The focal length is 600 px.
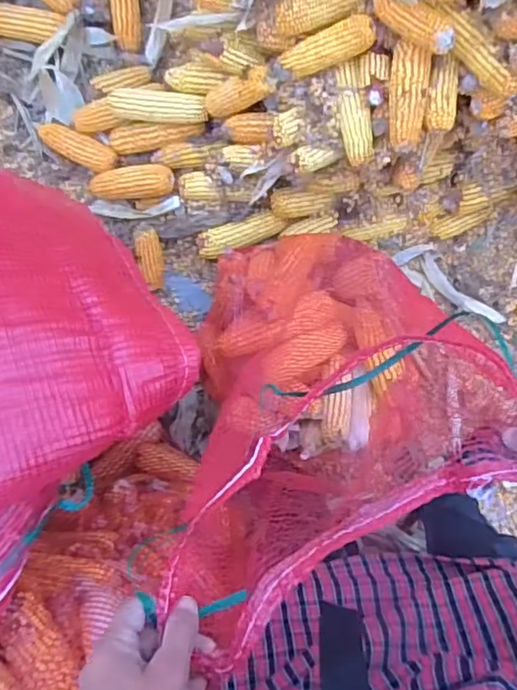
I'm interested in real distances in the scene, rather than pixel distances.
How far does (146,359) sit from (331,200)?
531 millimetres

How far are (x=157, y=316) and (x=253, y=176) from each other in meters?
0.425

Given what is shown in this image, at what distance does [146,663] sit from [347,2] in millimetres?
792

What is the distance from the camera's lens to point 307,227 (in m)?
1.026

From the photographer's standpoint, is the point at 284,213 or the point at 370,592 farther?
the point at 284,213

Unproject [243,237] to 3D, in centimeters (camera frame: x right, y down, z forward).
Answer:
(-2.4, -18.7, 103.3)

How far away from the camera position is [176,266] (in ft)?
3.589

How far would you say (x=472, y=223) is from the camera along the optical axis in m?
1.026

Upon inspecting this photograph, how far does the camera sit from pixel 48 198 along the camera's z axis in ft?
2.317

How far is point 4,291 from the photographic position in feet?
1.817

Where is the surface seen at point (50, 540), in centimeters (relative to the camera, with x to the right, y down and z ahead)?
(-24.7, 23.3, 72.8)

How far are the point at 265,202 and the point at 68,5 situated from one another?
17.06 inches

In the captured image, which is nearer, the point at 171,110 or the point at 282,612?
the point at 282,612

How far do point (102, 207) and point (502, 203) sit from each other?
2.296 feet

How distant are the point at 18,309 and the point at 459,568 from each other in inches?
20.63

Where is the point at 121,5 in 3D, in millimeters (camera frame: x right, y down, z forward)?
(-218, -541, 958)

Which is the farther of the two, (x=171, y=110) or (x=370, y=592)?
(x=171, y=110)

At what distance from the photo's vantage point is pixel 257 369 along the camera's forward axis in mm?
899

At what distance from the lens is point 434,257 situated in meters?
1.049

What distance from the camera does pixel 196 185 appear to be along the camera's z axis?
0.989 m

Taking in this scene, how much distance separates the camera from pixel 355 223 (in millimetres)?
1015

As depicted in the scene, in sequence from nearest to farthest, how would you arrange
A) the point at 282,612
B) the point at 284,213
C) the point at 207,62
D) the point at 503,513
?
the point at 282,612, the point at 207,62, the point at 284,213, the point at 503,513

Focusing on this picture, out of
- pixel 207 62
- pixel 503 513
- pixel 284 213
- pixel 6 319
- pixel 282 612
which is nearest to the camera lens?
pixel 6 319
